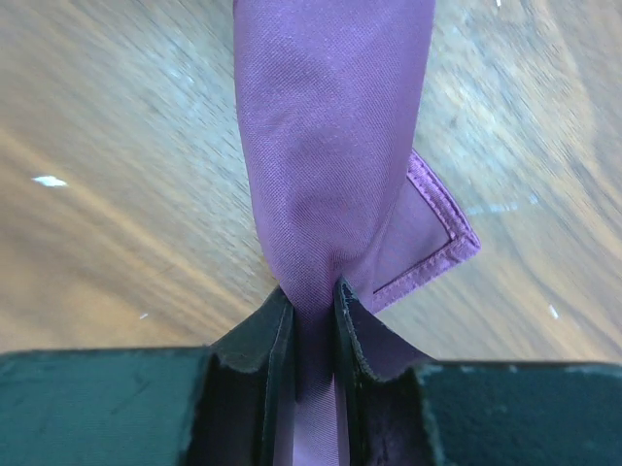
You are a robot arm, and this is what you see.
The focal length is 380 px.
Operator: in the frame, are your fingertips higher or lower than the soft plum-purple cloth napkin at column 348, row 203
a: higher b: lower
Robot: b
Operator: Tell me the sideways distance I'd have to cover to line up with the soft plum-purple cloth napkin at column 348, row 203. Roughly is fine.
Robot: Right by 1 centimetre.
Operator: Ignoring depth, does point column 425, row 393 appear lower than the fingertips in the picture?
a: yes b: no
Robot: a
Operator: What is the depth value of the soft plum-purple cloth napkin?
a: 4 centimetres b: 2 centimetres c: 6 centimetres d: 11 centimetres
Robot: d
